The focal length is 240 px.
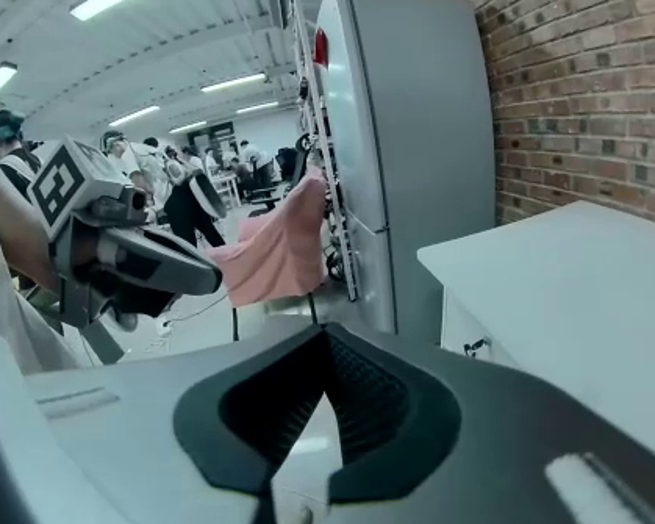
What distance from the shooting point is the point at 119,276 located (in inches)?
6.51

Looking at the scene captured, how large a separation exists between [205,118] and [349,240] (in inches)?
139.07

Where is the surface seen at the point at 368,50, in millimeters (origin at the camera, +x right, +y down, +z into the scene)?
(129, -636, 533)

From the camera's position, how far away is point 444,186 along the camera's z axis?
30.52 inches

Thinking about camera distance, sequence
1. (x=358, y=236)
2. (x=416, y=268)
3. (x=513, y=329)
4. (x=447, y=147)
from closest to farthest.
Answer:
1. (x=513, y=329)
2. (x=447, y=147)
3. (x=416, y=268)
4. (x=358, y=236)

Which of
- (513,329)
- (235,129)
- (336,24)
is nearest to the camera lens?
(513,329)

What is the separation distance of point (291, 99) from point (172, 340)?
11.847ft

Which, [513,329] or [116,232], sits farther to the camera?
[513,329]

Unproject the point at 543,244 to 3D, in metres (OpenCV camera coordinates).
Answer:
(0.461, -0.015, 0.404)

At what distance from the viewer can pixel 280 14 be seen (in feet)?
6.267

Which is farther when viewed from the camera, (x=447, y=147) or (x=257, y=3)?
(x=257, y=3)

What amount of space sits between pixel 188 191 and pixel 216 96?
2310 millimetres

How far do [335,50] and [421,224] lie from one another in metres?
0.706

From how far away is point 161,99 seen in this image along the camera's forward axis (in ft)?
9.269

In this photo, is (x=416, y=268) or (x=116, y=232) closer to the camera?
(x=116, y=232)

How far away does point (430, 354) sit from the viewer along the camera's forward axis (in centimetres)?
7.7

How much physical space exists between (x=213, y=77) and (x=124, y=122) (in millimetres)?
1870

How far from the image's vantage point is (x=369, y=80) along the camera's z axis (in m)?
0.576

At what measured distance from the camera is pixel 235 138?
11.049 feet

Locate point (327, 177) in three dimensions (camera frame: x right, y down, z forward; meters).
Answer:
(0.000, -0.484, 1.293)

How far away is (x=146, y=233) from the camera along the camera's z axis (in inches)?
7.88

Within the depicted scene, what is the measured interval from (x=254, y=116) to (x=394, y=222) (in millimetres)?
3604

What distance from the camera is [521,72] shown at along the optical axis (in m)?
0.515
